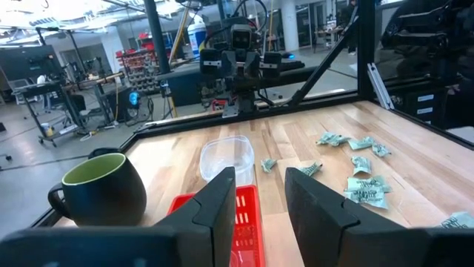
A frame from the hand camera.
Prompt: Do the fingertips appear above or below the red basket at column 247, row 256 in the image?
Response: In the image, the fingertips are above the red basket at column 247, row 256.

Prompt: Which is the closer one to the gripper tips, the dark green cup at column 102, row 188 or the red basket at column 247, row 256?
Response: Closer one's the red basket.

